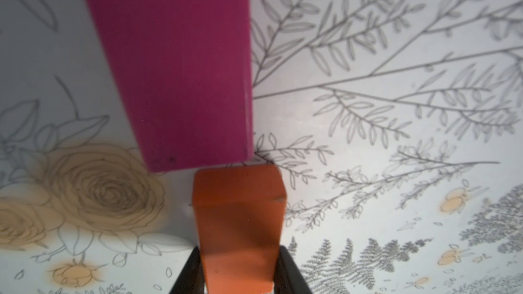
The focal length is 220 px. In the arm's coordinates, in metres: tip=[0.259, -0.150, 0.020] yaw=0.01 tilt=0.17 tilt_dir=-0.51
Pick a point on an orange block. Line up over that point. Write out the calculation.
Orange block: pixel (238, 196)
Going straight down, the gripper lands at: (236, 255)
Offset right in the image ≈ -0.001 m
Offset up in the image ≈ 0.041 m
Image right, in the arm's axes = (cos(yaw), sin(yaw)) = (cos(0.01), sin(0.01)) = (1.000, 0.010)
Image up, in the arm's axes = (-sin(yaw), cos(yaw)) = (-0.010, 1.000)
Move = offset right · image right + offset up · image up = -0.001 · (1.000, 0.010) + 0.041 · (-0.010, 1.000) = (-0.001, 0.041) m
New position = tip + move = (0.259, -0.150) + (-0.001, 0.041) = (0.258, -0.109) m
Length of the move = √((-0.001)² + 0.041²) = 0.041 m
Lined up to begin with (within 0.02 m)? 0.041 ≥ 0.02, so no
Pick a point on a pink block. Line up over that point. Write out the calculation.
Pink block: pixel (193, 109)
Going straight down, the gripper lands at: (236, 255)
Offset right in the image ≈ -0.011 m
Offset up in the image ≈ 0.071 m
Image right, in the arm's axes = (cos(yaw), sin(yaw)) = (cos(0.01), sin(0.01)) = (1.000, 0.010)
Image up, in the arm's axes = (-sin(yaw), cos(yaw)) = (-0.010, 1.000)
Move = offset right · image right + offset up · image up = -0.011 · (1.000, 0.010) + 0.071 · (-0.010, 1.000) = (-0.012, 0.071) m
New position = tip + move = (0.259, -0.150) + (-0.012, 0.071) = (0.247, -0.079) m
Length of the move = √((-0.012)² + 0.071²) = 0.072 m
Lined up to begin with (within 0.02 m)? 0.072 ≥ 0.02, so no
